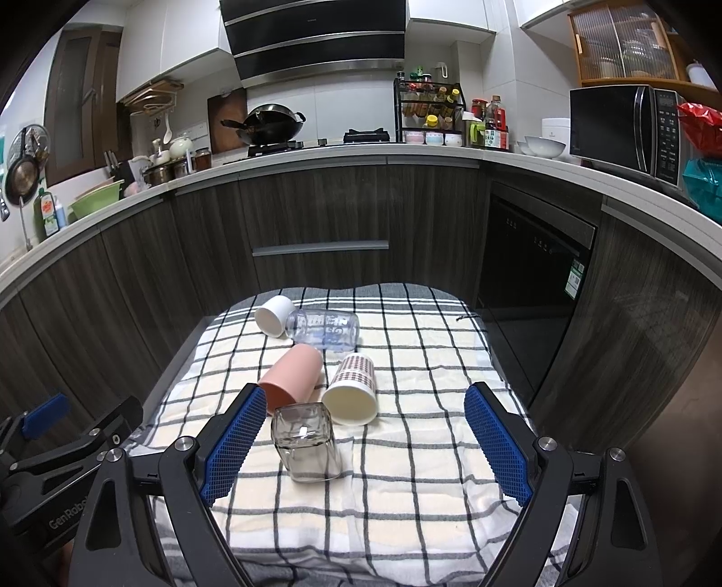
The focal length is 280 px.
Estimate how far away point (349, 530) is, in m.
0.229
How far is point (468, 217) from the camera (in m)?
1.005
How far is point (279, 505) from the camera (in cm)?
25.1
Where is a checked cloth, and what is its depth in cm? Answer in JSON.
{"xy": [414, 510], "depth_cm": 24.5}
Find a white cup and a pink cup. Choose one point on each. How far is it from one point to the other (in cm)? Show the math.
White cup: pixel (271, 314), depth ~ 49.5 cm
Pink cup: pixel (289, 382), depth ~ 33.9 cm
Offset in the image plane ~ 11.3 cm
Depth offset = 49.5 - 33.9 = 15.6 cm
Straight-line distance = sqrt(offset in the image plane**2 + depth offset**2) = sqrt(11.3**2 + 15.6**2) = 19.3 cm
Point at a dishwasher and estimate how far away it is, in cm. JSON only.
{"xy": [537, 249], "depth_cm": 64.0}
